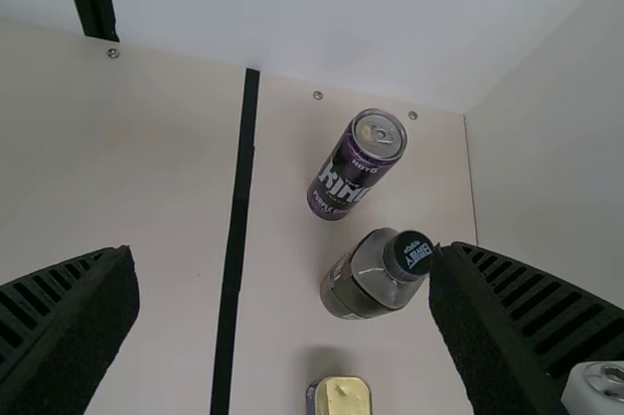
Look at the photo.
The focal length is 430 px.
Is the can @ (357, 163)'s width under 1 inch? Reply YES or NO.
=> NO
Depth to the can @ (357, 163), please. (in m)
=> That's 0.396 metres.
